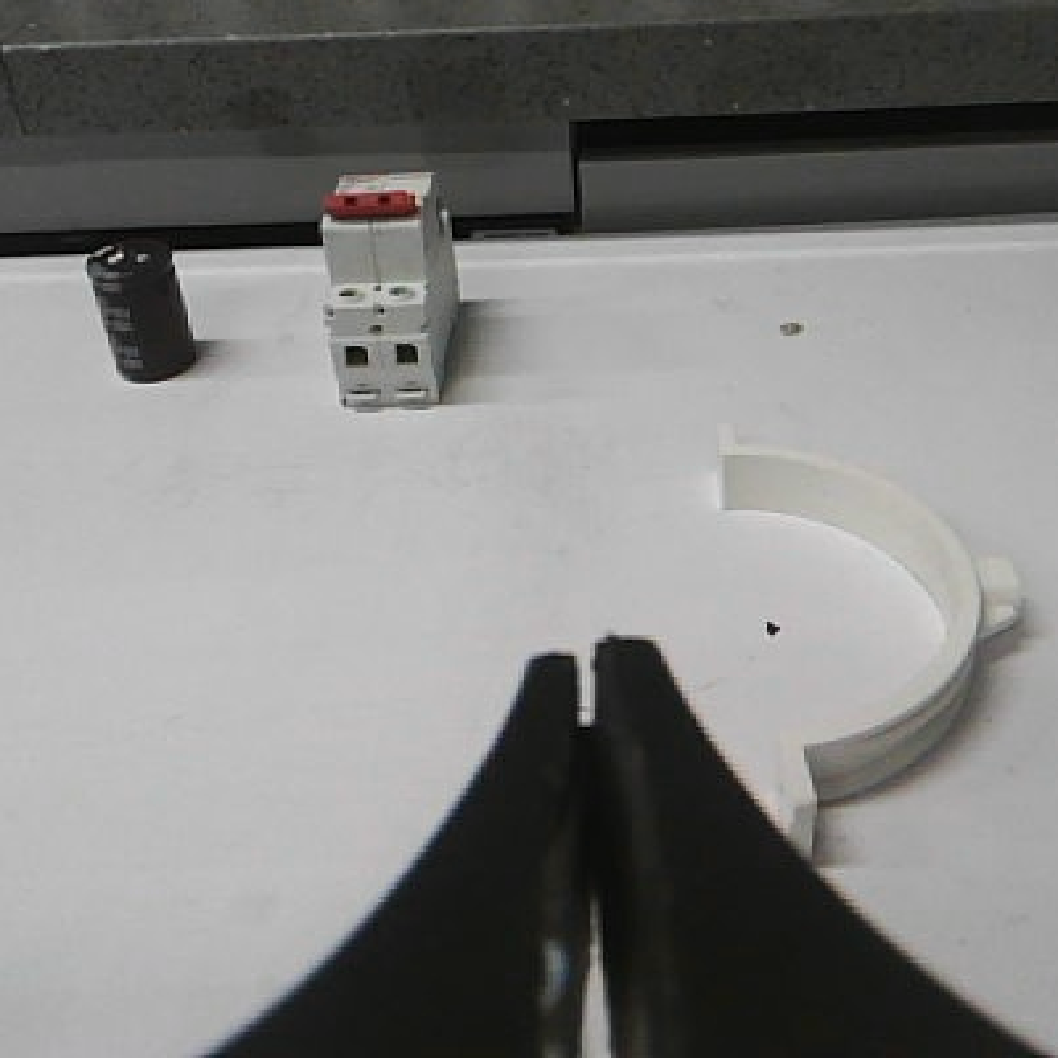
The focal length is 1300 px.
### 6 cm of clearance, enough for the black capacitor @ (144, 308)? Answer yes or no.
Yes

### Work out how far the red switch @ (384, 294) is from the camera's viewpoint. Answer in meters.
0.449 m

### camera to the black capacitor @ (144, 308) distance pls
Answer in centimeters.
47.5 cm

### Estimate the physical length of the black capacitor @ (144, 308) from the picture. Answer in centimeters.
5.3 cm

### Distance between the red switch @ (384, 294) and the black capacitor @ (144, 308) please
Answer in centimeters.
9.5 cm

